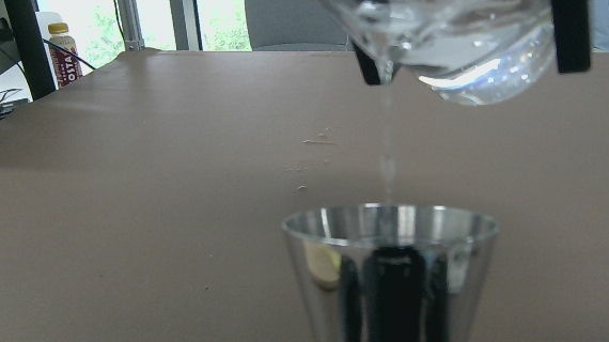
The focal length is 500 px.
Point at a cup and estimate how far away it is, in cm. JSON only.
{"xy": [390, 275], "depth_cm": 9.1}
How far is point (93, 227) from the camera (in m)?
0.487
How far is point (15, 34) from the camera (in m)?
0.820
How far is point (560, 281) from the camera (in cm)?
40.5
